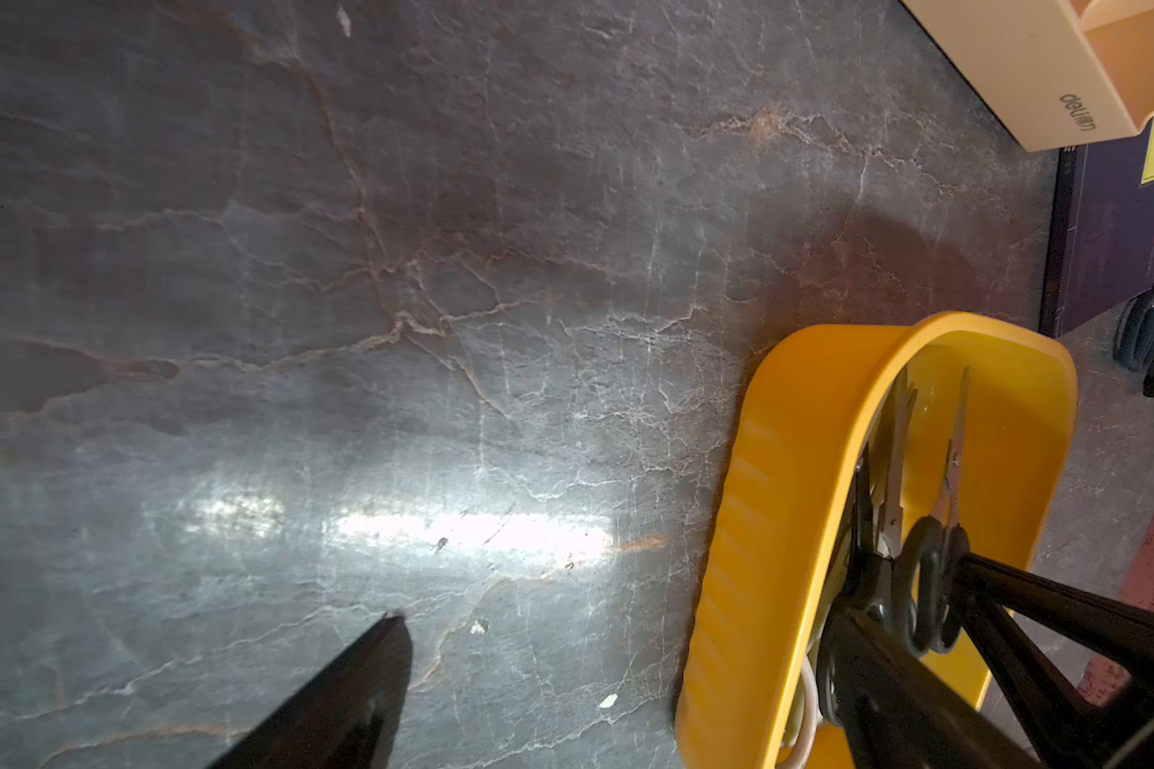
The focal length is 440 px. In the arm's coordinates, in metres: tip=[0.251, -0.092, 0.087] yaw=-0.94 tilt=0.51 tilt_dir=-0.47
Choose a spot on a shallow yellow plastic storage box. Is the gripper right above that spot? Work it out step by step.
Shallow yellow plastic storage box: pixel (818, 389)
Where the gripper would land: (527, 484)
Gap right in the image ~ 0.094 m
Gap up in the image ~ 0.033 m
Image right, in the arm's axes = (cos(yaw), sin(yaw)) = (cos(-0.94), sin(-0.94)) = (0.590, -0.808)
Image up, in the arm's axes = (-sin(yaw), cos(yaw)) = (0.808, 0.590)
Move = gap right * image right + gap up * image up = 0.094 * (0.590, -0.808) + 0.033 * (0.808, 0.590) = (0.082, -0.056) m
New position = tip + move = (0.251, -0.092) + (0.082, -0.056) = (0.333, -0.148) m
Length of the move = sqrt(0.082**2 + (-0.056)**2) = 0.099 m
Lined up (within 0.02 m)? 0.099 >= 0.02, so no
